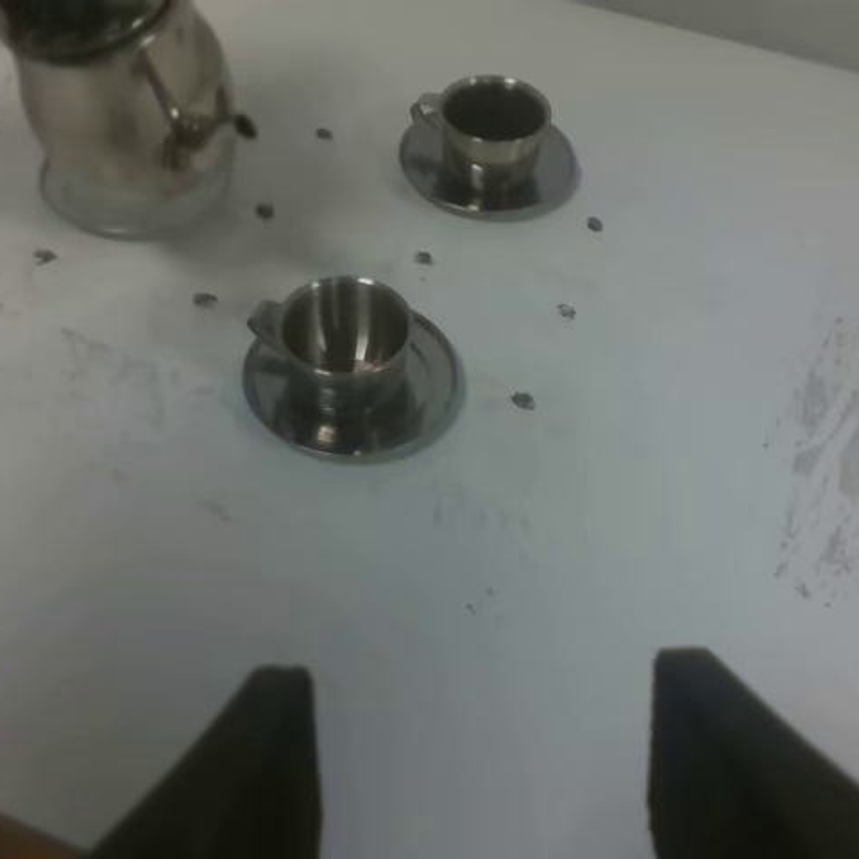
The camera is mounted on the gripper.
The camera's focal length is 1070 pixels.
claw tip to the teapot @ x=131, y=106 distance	403 millimeters
